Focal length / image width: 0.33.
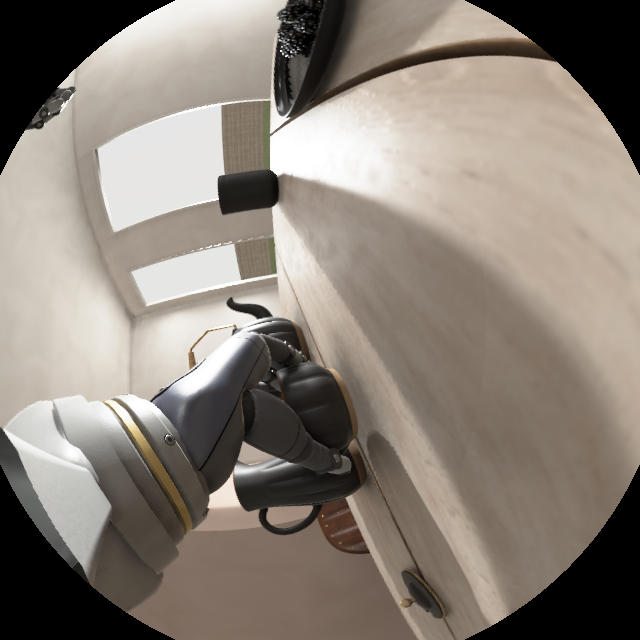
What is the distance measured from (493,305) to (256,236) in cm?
244.1

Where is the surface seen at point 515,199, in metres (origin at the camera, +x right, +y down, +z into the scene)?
(0.052, -0.032, 0.032)

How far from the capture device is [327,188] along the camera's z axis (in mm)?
144

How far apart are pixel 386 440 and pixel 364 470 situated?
0.089 meters

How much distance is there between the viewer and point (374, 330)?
5.02 inches

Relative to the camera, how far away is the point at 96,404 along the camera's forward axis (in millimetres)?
36

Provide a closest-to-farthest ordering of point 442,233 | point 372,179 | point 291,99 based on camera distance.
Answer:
1. point 442,233
2. point 372,179
3. point 291,99

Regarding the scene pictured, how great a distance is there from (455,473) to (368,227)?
13.6cm

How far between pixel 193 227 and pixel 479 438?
8.124 feet

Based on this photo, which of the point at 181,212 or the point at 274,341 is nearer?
the point at 274,341

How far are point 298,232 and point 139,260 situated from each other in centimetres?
260.6

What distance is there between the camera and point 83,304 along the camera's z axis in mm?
1148

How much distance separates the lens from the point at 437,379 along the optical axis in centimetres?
8.0

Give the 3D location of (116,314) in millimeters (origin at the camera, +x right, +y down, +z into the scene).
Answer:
(-2517, -68, 1754)

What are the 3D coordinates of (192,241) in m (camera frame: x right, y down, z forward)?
(-1.395, -0.859, 1.915)

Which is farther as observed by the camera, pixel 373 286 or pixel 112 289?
pixel 112 289

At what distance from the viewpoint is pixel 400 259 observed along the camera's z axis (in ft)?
0.293

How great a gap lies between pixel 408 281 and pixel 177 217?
2430 millimetres

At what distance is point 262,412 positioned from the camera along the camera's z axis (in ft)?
0.287

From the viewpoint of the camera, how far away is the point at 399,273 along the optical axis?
0.304 feet

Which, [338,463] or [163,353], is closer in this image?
[338,463]

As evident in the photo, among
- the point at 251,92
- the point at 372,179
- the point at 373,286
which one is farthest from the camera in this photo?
the point at 251,92

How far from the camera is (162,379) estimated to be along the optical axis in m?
1.904
